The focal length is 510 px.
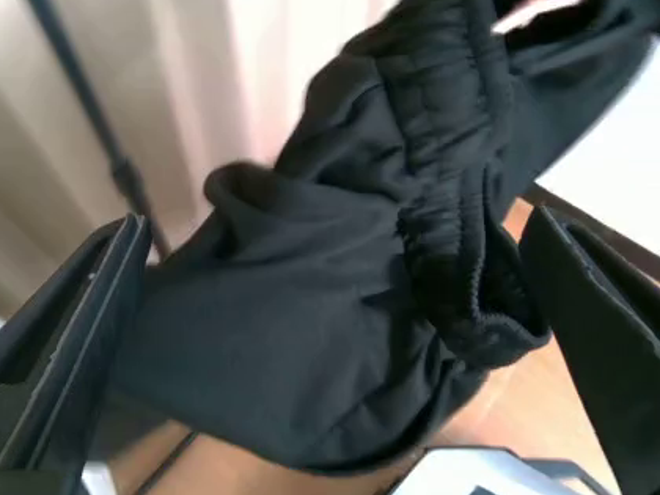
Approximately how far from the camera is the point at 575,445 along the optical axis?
1.266 metres

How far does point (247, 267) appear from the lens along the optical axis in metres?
0.272

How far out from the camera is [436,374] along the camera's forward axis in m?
0.288

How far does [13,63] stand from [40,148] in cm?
12.4

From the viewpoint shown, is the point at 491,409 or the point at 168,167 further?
the point at 491,409

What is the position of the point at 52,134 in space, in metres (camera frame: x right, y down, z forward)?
(-0.402, -0.164, 0.722)

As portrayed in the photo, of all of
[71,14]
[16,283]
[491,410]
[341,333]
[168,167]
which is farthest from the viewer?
[491,410]

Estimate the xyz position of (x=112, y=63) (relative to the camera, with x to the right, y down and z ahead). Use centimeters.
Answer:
(-32.8, -27.7, 75.7)

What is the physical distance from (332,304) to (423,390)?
3.12 inches

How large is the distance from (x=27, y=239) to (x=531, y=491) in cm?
97.8

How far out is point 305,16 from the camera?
3.559ft

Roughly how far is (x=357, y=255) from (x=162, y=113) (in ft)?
2.540

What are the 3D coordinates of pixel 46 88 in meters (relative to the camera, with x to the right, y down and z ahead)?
(-0.392, -0.220, 0.689)

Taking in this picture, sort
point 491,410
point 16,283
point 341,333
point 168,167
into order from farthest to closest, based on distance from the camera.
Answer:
1. point 491,410
2. point 168,167
3. point 16,283
4. point 341,333

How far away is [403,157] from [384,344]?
0.334ft

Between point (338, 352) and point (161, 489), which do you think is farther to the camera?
point (161, 489)

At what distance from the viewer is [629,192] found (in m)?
1.362

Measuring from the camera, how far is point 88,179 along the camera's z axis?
2.770 ft

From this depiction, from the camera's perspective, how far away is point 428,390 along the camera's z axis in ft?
0.966

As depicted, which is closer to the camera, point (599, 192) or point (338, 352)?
point (338, 352)

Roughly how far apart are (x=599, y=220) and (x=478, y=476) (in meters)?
0.894

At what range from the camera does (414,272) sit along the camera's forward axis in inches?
10.60

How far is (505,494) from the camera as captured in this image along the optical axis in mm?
909
